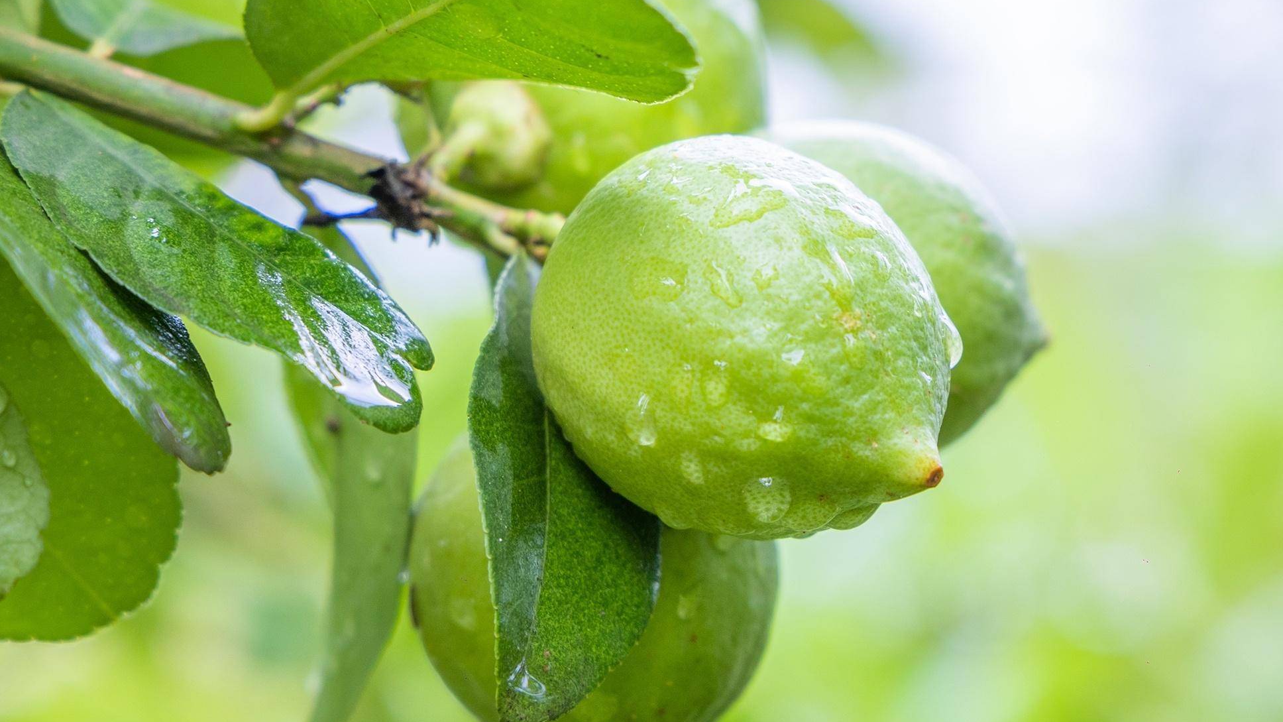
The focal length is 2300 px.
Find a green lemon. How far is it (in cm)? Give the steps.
Pixel: (741, 340)
Endpoints: (566, 225), (940, 475)
Apparent size = √((940 − 566)² + (475 − 225)²) = 450 px
Actual size ≈ 6.1 cm
Distance = focal length × actual size ÷ apparent size = 2300 × 6.1 ÷ 450 = 31.2 cm
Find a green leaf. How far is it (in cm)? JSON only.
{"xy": [354, 539], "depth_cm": 37.2}
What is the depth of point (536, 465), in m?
0.32
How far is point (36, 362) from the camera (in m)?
0.31
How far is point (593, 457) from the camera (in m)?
0.32
